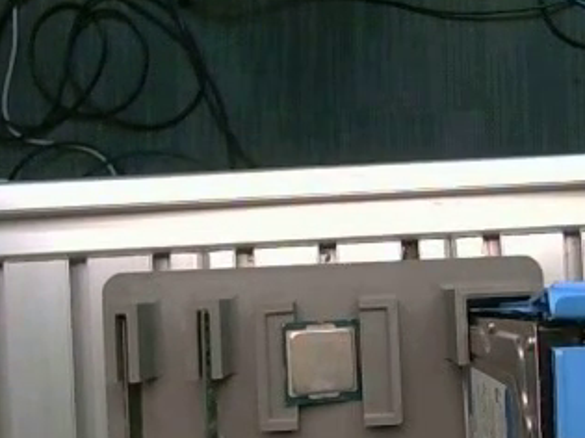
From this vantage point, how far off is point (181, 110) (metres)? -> ~1.262 m
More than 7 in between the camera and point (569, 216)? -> yep
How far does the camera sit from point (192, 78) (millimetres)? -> ~1265 mm
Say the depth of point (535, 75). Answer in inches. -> ~47.2 in
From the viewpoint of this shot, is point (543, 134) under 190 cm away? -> yep
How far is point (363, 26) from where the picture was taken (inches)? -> ~48.8 in
